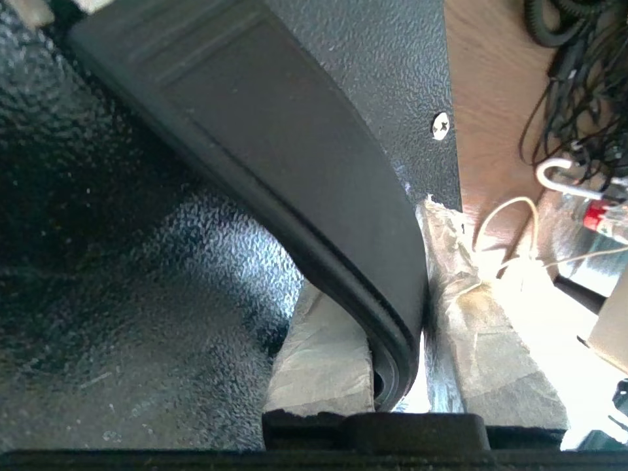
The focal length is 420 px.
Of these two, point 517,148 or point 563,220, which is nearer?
point 517,148

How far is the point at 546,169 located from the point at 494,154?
0.163m

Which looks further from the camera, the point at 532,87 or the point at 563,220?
the point at 563,220

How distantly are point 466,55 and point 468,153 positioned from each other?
14.1 centimetres

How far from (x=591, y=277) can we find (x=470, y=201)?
0.664m

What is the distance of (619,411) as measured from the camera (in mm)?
2372

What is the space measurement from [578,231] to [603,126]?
26.5 cm

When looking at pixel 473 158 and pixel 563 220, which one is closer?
pixel 473 158

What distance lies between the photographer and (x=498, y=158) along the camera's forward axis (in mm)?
674

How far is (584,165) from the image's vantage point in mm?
770

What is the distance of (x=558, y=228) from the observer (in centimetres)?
87.2

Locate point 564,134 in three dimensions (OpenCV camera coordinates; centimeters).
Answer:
(46.0, -18.6, 73.2)

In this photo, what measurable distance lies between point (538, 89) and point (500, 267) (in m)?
0.329

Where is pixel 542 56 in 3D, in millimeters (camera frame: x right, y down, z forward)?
(354, -277, 620)

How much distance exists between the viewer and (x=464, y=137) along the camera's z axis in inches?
23.82

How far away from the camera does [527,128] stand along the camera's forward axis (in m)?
0.683

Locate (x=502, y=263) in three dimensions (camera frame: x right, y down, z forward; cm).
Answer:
(37.4, 5.5, 80.6)

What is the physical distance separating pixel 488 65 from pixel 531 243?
0.411 m

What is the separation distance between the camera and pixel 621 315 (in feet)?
2.628

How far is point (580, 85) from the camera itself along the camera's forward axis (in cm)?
68.8

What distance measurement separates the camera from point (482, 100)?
0.599 metres
